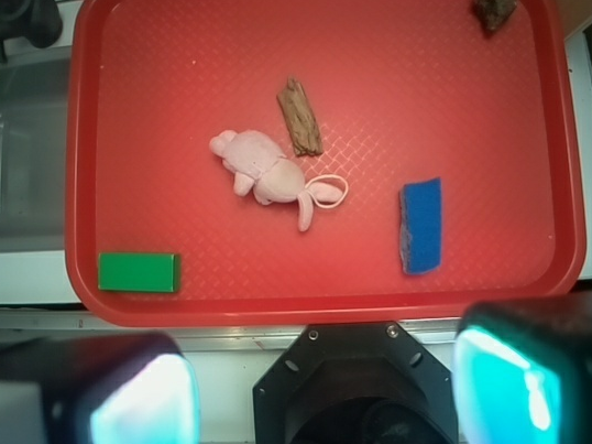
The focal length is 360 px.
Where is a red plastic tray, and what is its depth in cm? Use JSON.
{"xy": [322, 309], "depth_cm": 26.8}
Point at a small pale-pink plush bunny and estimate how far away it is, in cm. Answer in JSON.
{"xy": [267, 173], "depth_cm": 25.5}
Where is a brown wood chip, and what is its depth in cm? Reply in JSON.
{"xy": [299, 118], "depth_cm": 28.2}
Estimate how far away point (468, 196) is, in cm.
28.8
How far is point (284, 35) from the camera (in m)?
0.294
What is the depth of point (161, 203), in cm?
28.4
